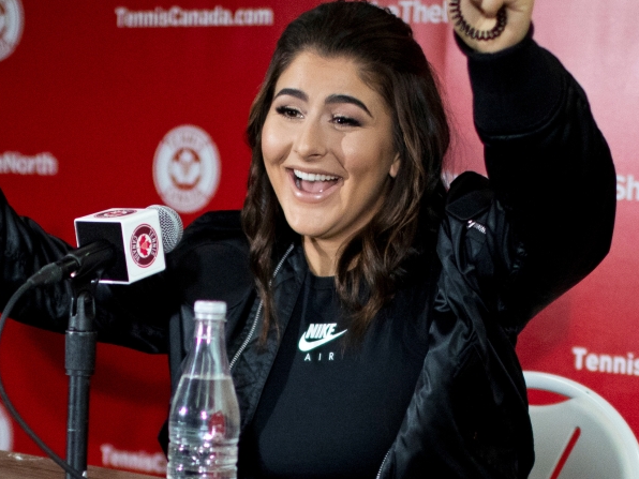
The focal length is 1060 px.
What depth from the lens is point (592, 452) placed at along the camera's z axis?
5.99 ft

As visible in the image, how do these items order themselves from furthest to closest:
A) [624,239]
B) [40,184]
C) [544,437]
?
[40,184]
[624,239]
[544,437]

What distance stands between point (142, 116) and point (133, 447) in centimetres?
95

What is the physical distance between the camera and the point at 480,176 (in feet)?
5.66

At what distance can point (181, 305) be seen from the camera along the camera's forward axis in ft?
5.97

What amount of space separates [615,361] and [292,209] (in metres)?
1.07

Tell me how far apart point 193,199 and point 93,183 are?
0.33 m

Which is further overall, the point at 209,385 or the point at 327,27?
the point at 327,27

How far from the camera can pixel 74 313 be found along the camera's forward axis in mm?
1172

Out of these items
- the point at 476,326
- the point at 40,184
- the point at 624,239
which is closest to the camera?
the point at 476,326

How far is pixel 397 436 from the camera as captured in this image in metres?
1.59

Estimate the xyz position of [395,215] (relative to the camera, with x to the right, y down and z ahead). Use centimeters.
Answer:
(13, -4, 180)

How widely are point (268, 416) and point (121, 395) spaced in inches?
59.6

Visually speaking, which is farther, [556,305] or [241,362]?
[556,305]

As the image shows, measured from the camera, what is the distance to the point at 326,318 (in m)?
1.75

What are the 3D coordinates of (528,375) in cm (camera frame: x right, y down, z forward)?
(39, 25, 197)

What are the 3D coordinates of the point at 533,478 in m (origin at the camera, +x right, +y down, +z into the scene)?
(0.38, 0.43, 1.90)

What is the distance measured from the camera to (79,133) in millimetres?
3106

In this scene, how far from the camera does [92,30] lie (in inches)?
122

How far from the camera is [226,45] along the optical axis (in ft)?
9.56

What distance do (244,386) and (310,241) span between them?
12.2 inches

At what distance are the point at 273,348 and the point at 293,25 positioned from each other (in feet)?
1.88

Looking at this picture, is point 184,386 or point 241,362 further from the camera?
point 241,362
